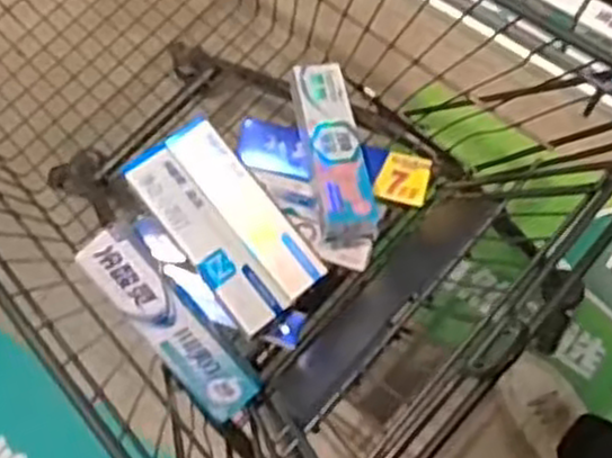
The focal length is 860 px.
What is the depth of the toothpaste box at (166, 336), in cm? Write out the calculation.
Edges: (94, 236), (243, 410)
Real size ≈ 24.9 cm
Size in pixels = √((243 - 94)² + (410 - 236)²) = 229 px
Distance from the camera = focal length × real size / size in pixels = 860 × 24.9 / 229 = 93.5 cm
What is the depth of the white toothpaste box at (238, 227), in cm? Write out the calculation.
Edges: (161, 143), (291, 308)
Real size ≈ 23.4 cm
Size in pixels = √((291 - 161)² + (308 - 143)²) = 210 px
Distance from the camera = focal length × real size / size in pixels = 860 × 23.4 / 210 = 95.8 cm
